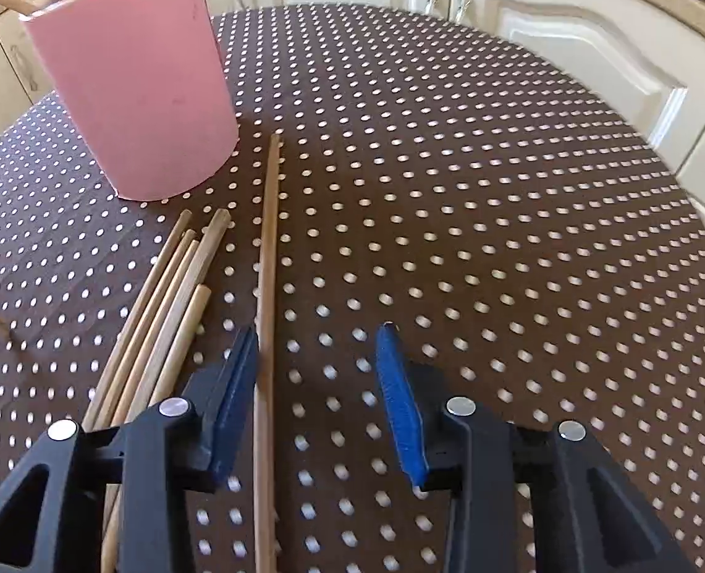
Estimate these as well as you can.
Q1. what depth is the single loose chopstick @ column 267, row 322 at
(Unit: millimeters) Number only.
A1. 138

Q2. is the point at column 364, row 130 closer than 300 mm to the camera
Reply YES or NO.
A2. YES.

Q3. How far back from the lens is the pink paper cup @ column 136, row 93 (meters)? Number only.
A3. 0.119

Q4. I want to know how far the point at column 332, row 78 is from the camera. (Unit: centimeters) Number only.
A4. 21.4

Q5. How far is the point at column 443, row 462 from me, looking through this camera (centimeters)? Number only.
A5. 7.2

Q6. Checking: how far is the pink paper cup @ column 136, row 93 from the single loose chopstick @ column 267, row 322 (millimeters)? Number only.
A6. 105

